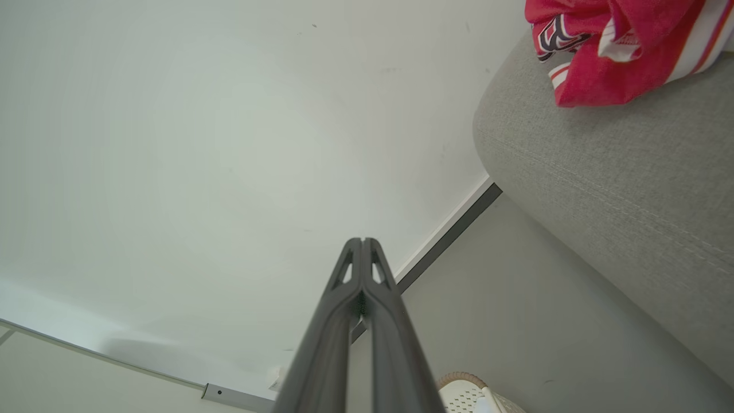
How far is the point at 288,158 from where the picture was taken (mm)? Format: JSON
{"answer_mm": 654}
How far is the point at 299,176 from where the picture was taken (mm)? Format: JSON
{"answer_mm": 680}
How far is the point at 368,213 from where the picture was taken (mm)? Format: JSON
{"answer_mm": 749}
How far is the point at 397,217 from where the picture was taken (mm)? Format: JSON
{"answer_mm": 766}
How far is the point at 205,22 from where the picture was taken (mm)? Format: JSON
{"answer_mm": 506}
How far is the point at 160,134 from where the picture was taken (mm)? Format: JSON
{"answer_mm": 601}
